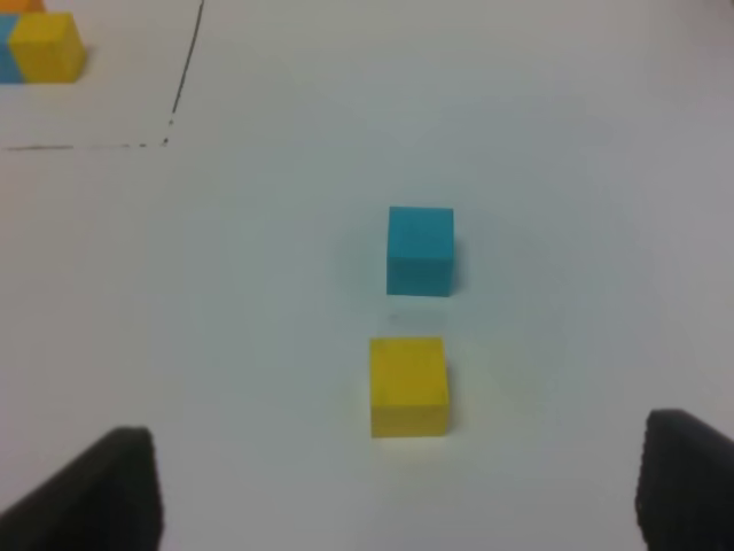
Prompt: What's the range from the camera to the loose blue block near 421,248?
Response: 41.0 cm

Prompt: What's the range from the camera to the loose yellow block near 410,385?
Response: 35.9 cm

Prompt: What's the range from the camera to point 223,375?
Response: 40.4 cm

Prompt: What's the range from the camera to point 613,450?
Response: 36.4 cm

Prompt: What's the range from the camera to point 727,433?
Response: 36.6 cm

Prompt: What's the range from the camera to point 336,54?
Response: 60.7 cm

